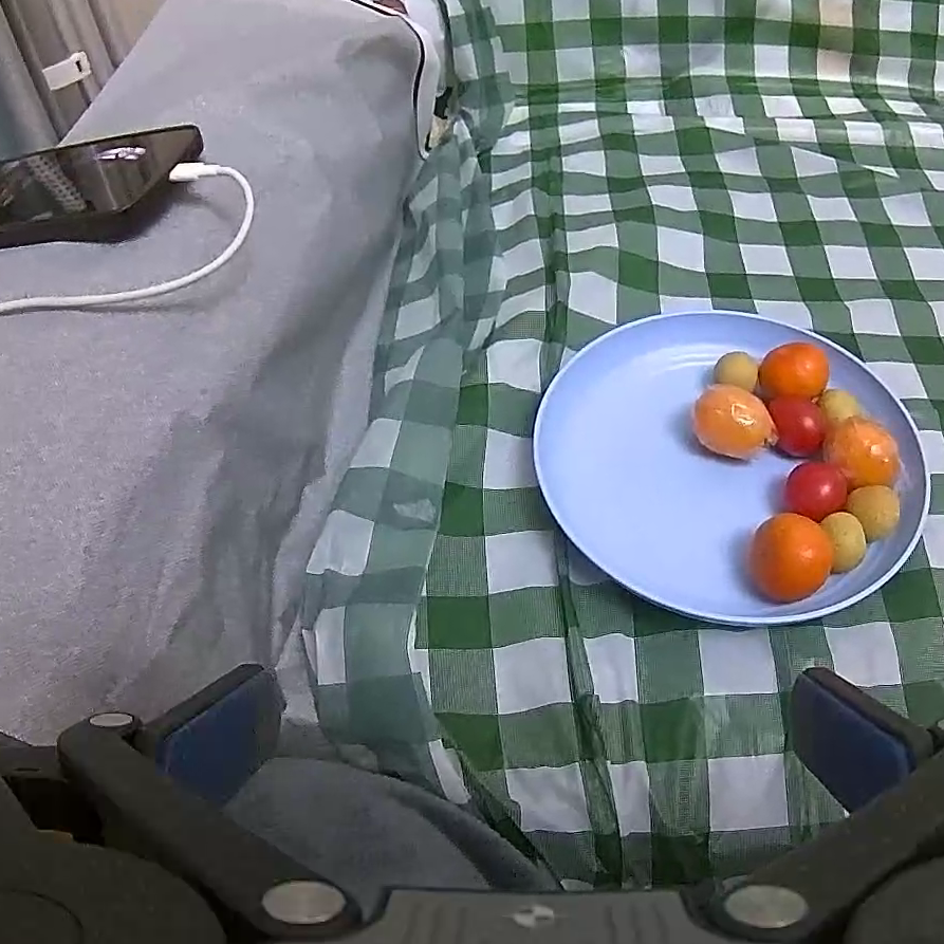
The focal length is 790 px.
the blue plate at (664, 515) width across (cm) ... 20
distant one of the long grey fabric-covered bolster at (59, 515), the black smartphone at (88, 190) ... black smartphone
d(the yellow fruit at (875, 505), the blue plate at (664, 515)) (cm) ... 10
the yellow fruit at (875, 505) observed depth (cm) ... 35
